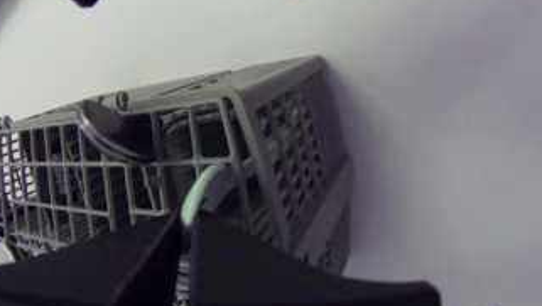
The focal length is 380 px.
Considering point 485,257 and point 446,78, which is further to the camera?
point 485,257

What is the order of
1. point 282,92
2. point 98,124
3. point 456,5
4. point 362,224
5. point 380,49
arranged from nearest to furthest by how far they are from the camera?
point 98,124
point 282,92
point 456,5
point 380,49
point 362,224

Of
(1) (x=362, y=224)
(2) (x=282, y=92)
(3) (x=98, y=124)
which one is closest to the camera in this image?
(3) (x=98, y=124)

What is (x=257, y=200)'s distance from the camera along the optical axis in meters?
0.128

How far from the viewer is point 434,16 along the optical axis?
0.623 ft

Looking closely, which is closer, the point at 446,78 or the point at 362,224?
the point at 446,78

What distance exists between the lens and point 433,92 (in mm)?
205

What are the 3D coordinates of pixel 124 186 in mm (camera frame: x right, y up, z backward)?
(-63, -15, -157)

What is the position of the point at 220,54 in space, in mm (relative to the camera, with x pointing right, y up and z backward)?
(-33, 65, -248)

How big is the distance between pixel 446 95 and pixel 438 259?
10.9 centimetres

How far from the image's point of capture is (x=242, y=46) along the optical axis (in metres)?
0.240

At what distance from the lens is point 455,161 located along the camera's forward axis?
8.38 inches

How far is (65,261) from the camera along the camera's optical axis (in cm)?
5.4

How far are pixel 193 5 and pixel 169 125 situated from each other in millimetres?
142

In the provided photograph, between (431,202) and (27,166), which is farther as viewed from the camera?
(431,202)

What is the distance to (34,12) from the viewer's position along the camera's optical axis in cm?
30.5

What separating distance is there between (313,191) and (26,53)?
13.16 inches

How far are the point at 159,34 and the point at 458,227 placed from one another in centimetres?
24.6

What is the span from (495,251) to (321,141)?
0.148 meters

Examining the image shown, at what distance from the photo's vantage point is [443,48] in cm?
19.4

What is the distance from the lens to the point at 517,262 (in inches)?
8.46

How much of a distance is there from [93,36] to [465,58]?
278 millimetres

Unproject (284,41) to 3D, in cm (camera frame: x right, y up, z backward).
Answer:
(0.9, 6.8, -22.8)
